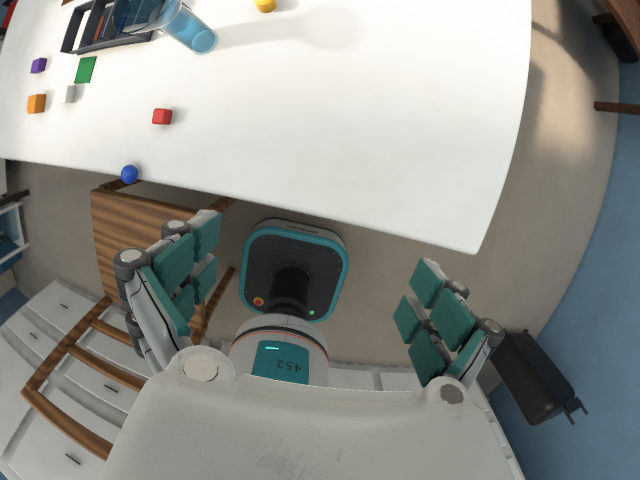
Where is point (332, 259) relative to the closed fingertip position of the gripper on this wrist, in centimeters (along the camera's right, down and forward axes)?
(5.6, 6.4, 90.1)

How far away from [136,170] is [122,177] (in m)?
0.030

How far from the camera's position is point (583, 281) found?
4.220ft

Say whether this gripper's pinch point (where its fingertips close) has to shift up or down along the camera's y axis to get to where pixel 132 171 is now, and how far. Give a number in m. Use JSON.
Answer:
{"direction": "up", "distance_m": 0.141}

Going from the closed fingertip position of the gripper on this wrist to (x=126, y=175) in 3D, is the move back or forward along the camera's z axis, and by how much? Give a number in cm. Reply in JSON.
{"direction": "forward", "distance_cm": 19.2}

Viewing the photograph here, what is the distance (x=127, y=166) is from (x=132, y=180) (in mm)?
28

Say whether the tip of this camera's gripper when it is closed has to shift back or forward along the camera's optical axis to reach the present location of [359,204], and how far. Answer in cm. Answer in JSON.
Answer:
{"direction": "forward", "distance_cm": 26.0}

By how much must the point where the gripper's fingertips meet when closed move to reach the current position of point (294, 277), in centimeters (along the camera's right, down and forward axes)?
(-9.9, 13.0, 83.1)

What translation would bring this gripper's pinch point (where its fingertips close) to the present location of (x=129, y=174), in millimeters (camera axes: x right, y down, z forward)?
(-336, -135, 194)

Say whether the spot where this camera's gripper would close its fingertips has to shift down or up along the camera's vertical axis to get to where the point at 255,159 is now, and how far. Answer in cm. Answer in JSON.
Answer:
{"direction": "up", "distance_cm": 14.8}

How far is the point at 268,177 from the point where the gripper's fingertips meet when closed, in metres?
0.279

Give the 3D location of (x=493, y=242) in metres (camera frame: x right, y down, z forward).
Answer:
(1.055, 0.015, 1.259)

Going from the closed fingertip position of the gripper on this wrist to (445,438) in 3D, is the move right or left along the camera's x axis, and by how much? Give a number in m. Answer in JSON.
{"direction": "right", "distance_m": 0.029}

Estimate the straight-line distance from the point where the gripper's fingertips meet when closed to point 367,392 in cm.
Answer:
9.8

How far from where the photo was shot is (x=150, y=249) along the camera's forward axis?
0.081 meters

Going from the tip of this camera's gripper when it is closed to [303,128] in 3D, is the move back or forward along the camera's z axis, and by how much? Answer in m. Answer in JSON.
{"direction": "forward", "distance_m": 0.211}

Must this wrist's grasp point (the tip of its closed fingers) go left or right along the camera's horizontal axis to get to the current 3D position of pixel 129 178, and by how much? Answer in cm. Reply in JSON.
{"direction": "left", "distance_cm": 33.9}

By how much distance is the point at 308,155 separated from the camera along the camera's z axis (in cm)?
37.5

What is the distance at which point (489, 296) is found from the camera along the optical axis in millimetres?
1416

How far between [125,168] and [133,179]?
27mm
